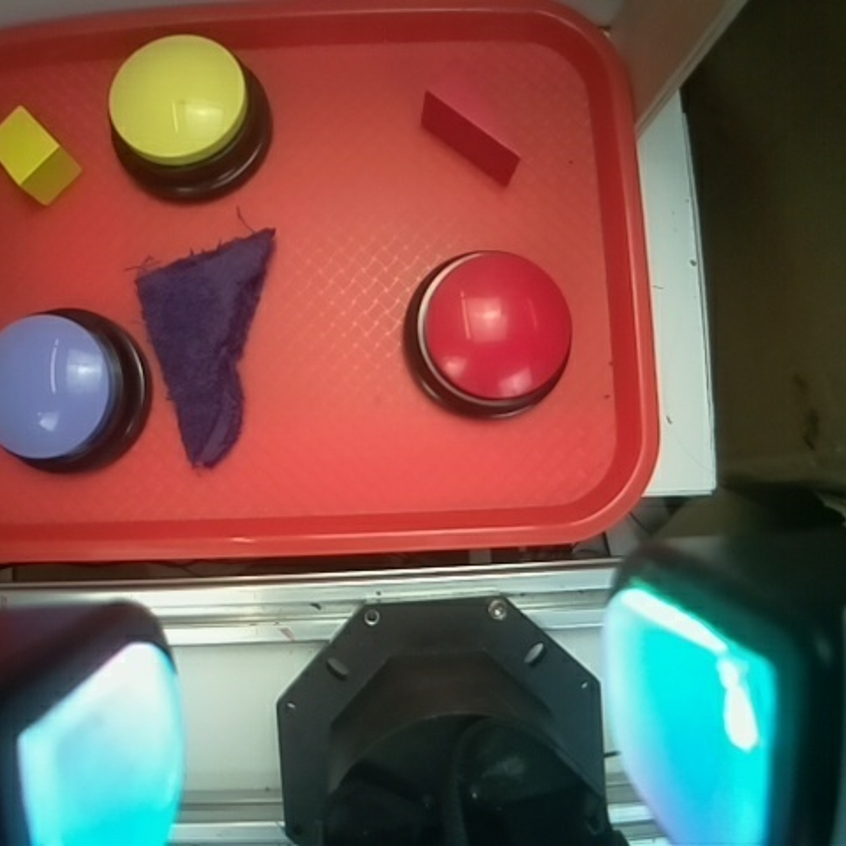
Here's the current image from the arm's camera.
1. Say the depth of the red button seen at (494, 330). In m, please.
Its depth is about 0.282 m.
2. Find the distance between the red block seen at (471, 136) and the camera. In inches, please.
I'd estimate 11.9 in.
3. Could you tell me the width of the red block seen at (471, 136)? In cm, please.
About 3.0 cm.
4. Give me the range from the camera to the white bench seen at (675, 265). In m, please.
Depth: 0.328 m.
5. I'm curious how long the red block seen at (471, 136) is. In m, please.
Somewhere around 0.058 m.
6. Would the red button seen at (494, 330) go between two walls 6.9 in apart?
Yes
